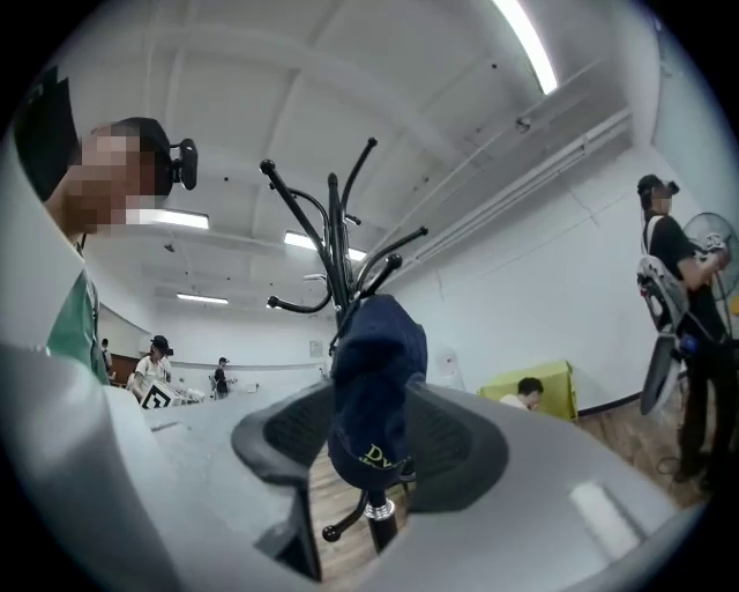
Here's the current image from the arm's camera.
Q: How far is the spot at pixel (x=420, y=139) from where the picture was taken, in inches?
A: Roughly 78.6 inches
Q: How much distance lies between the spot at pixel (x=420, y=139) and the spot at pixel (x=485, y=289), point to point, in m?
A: Roughly 2.439 meters
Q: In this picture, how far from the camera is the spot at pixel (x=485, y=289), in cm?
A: Roughly 235.4 centimeters
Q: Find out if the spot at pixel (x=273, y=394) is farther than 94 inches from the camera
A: Yes
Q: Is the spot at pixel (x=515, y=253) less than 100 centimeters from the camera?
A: No
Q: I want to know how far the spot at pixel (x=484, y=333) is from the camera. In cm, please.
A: Roughly 227.5 centimeters
